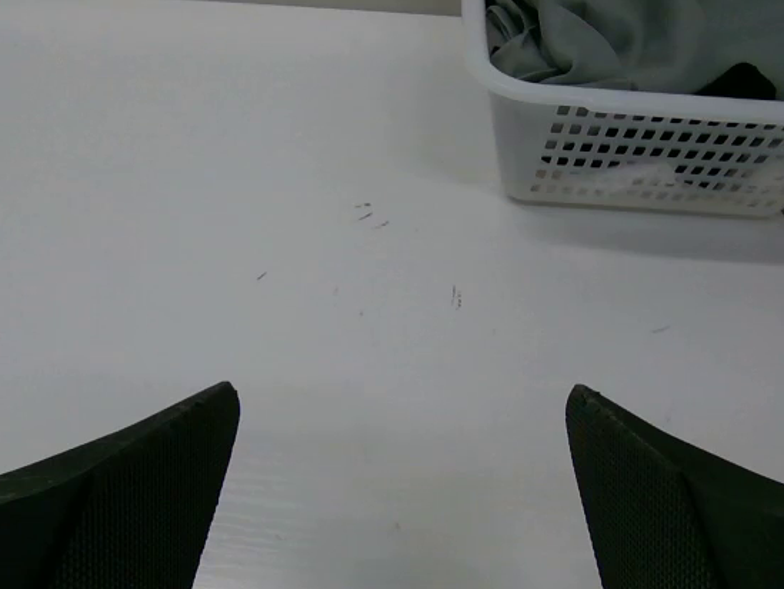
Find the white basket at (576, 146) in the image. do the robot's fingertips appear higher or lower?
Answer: lower
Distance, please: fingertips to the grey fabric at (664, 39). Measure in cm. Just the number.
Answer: 28.0
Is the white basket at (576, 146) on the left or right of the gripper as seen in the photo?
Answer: right
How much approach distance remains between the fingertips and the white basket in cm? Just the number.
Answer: 21.0
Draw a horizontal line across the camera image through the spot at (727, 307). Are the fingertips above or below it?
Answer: below
